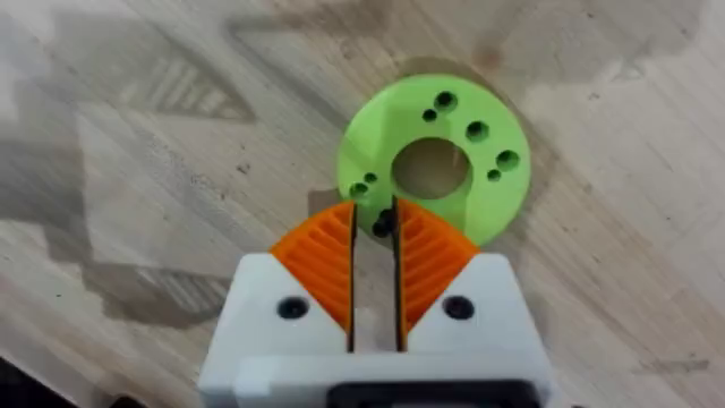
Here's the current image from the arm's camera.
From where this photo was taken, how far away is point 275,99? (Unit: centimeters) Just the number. 20.5
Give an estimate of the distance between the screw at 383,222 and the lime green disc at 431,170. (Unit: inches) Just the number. 1.4
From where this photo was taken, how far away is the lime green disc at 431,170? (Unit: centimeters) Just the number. 20.9
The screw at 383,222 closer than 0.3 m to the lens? Yep
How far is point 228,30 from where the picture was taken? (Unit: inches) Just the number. 7.7
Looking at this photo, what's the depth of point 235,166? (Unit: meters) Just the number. 0.221
